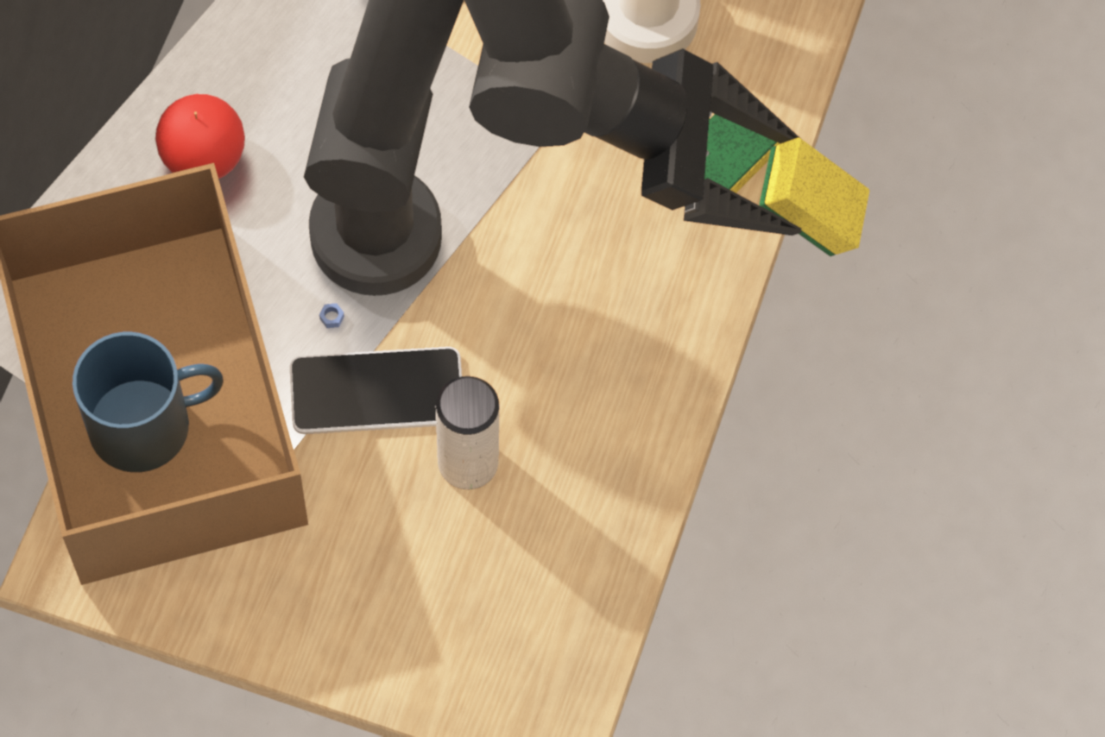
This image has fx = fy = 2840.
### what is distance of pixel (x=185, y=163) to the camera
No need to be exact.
2.5 m, roughly.

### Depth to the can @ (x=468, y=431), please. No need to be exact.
Somewhere near 2.3 m.

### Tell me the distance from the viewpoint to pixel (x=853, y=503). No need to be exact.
It's about 3.4 m away.

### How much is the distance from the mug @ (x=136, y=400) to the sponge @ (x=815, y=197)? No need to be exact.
0.6 m or so.

